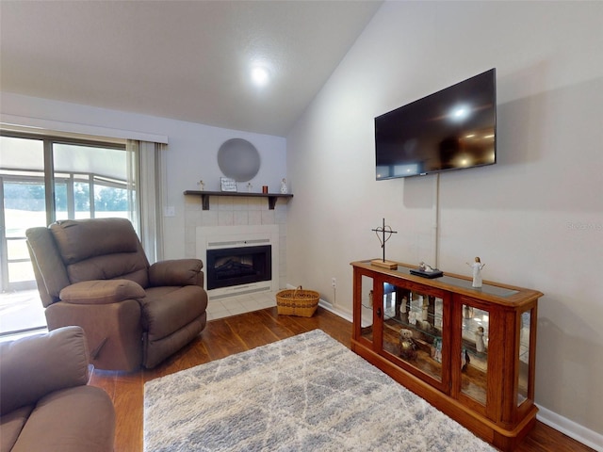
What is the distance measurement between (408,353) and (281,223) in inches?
95.7

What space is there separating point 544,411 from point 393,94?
7.46 ft

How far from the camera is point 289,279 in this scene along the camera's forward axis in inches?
149

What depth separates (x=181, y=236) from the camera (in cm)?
313

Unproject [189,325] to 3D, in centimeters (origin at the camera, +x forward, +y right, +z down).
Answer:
(215, -91, 81)

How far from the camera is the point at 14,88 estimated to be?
2.24 meters

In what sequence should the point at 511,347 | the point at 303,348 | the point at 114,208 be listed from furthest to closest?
the point at 114,208 → the point at 303,348 → the point at 511,347

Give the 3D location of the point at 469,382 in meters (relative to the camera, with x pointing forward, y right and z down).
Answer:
(1.41, 0.89, 0.83)

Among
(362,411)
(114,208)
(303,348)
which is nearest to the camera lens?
(362,411)

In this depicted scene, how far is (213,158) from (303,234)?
1472 millimetres

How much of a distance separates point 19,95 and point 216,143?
5.63ft

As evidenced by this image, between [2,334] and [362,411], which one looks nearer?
[362,411]

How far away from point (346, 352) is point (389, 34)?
8.56 feet

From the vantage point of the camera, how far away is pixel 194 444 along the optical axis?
125 cm

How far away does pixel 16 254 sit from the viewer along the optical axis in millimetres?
2520

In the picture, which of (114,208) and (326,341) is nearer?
(326,341)

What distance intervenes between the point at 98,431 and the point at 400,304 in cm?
163

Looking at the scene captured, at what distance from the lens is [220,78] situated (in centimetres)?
259

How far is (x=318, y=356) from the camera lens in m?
2.00

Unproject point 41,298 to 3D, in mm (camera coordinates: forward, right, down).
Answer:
(1837, -1798, 506)

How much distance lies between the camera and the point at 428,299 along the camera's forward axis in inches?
64.6

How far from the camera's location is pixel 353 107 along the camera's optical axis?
2568 millimetres

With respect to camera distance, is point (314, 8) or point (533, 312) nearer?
point (533, 312)
